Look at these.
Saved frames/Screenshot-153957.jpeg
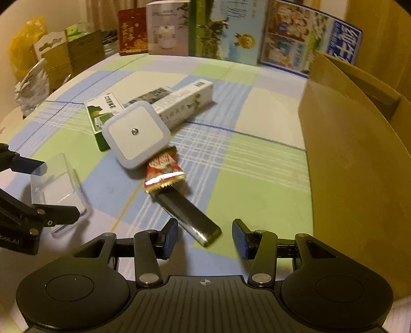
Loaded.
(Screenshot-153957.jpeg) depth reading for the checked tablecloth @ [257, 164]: 230 mm
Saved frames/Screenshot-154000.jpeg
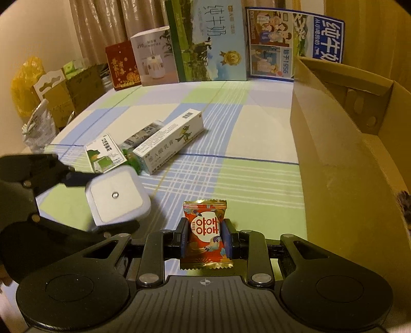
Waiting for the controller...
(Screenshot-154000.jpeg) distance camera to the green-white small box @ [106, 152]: 279 mm
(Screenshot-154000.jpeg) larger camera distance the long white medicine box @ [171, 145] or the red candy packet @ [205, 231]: The long white medicine box
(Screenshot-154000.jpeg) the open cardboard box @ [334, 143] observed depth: 118 mm
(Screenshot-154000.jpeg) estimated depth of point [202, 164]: 277 mm
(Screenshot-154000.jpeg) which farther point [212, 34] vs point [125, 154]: Point [212, 34]
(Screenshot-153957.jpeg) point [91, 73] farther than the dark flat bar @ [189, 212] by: 260 mm
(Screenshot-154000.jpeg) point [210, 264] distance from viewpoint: 121 mm
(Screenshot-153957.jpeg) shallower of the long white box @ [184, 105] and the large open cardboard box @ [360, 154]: The large open cardboard box
